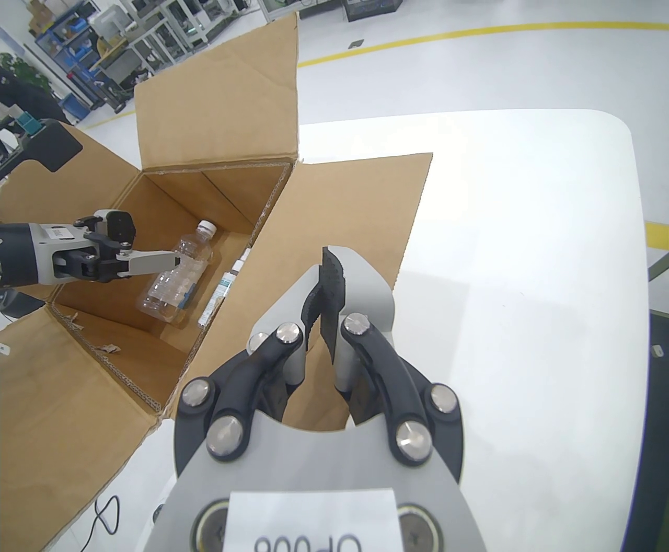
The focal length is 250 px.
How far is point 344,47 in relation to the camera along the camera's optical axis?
6.633ft

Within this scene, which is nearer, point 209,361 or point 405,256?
point 209,361

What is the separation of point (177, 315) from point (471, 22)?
250.0cm

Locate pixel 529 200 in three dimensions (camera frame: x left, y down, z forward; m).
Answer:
(-0.254, -0.083, 0.293)

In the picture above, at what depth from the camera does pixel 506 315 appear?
0.250m

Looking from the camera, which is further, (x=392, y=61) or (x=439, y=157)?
(x=392, y=61)

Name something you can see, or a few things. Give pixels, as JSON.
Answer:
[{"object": "clear bottle", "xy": [172, 283]}]

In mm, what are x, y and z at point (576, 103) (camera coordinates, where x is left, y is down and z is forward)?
(-1182, -764, 1029)

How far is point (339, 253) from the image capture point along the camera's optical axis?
115 mm

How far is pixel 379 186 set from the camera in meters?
0.165

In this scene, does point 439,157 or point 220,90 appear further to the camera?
point 439,157

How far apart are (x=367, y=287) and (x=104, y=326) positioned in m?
0.391

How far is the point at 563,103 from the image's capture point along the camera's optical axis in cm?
105.4

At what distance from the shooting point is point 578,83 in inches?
42.04

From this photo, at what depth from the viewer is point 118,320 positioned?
1.269 ft

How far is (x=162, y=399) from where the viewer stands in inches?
7.55

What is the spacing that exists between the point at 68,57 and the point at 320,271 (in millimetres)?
5919

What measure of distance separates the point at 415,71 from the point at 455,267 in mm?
1830
